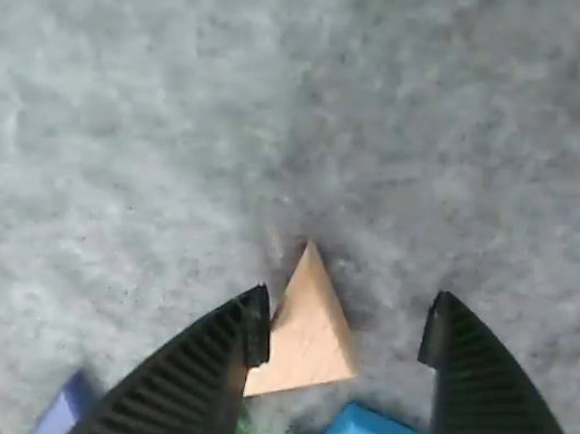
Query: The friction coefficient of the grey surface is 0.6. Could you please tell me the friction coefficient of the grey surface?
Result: It is 0.6
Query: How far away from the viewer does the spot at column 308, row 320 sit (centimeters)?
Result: 11.6
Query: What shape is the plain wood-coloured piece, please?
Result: Roughly a triangle
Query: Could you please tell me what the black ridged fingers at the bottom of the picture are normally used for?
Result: They are normally used for gripping and picking up objects.
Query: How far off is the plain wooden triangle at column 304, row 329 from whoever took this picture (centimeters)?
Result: 11.7
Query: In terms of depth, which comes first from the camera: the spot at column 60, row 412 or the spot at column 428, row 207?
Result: spot at column 428, row 207
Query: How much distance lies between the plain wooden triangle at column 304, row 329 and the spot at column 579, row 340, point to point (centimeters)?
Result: 6.8
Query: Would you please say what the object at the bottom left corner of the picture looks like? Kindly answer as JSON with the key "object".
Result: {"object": "blue-purple block"}
